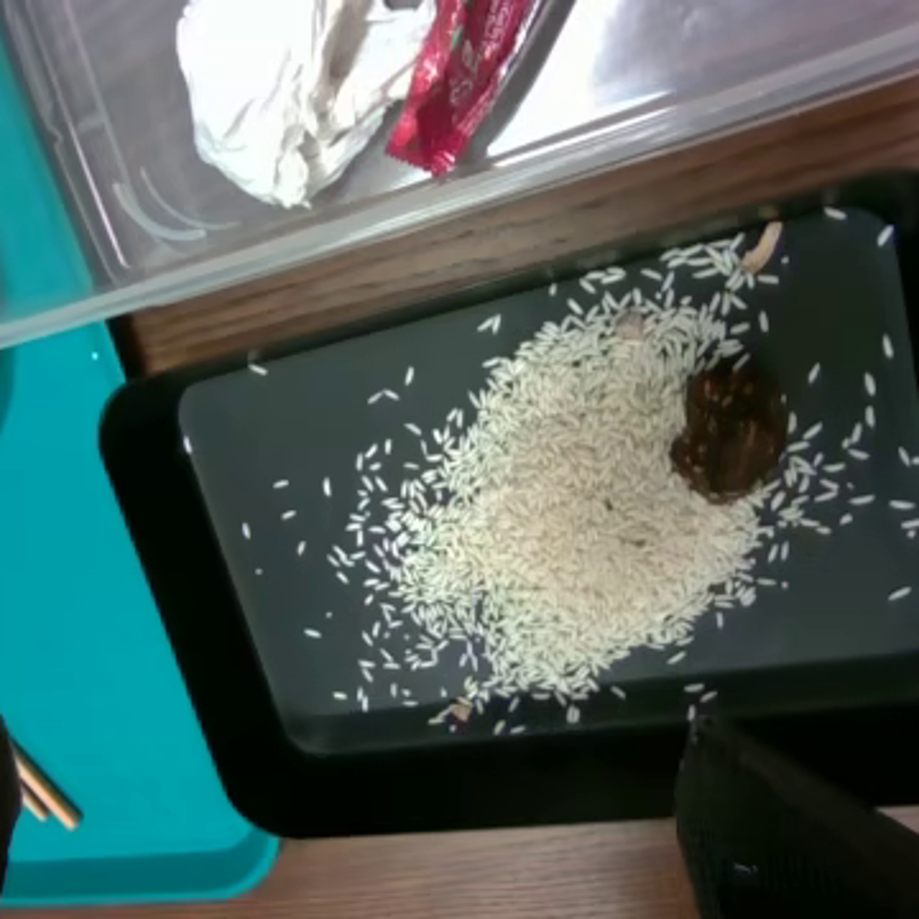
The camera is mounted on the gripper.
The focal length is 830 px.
how far left or right do the fingers have to go to be in line with the black tray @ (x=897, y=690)

right: 18.8 cm

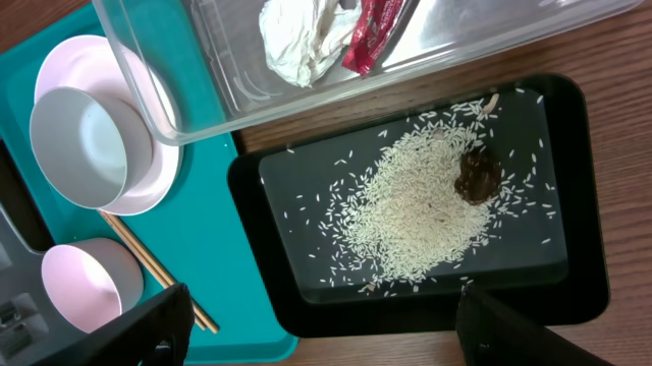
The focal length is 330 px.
how far left or right do the fingers have to go to be in line with the black tray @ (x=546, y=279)

right: 19.0 cm

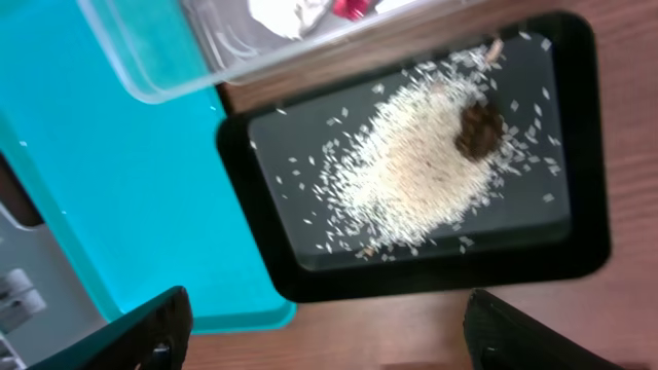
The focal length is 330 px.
how far left or right do the fingers have to go to be in line with the black tray @ (x=542, y=241)

right: 18.0 cm

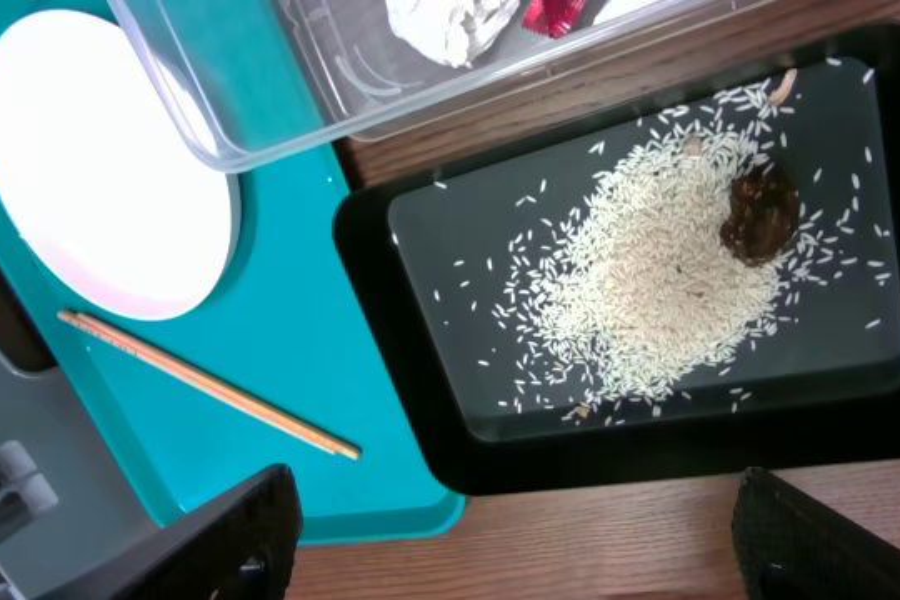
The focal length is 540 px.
how far left or right do the fingers have to go to be in line with the black tray @ (x=887, y=407)

right: 18.9 cm

